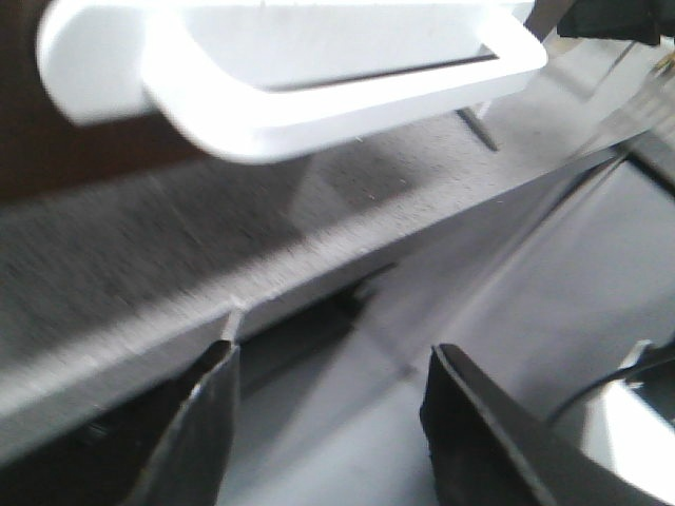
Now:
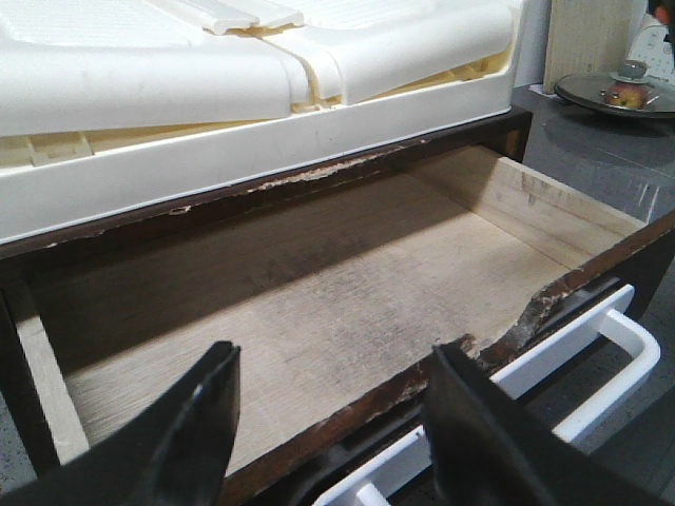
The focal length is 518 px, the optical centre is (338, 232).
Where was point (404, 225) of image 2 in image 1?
out of view
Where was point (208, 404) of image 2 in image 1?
on the gripper
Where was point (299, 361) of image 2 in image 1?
out of view
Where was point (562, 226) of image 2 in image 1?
out of view
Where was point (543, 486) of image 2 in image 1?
on the gripper
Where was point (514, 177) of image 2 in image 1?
out of view
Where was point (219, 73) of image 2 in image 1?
out of view
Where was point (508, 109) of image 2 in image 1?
out of view
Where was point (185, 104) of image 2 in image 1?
out of view
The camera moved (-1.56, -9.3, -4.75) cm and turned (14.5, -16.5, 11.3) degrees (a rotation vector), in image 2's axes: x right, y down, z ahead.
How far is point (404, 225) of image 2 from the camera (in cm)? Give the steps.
In image 1: out of view, so can't triangulate
Depth ~ 39.5 cm
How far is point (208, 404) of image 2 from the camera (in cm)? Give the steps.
In image 1: it moves with the camera, so can't triangulate
Depth ~ 8.5 cm
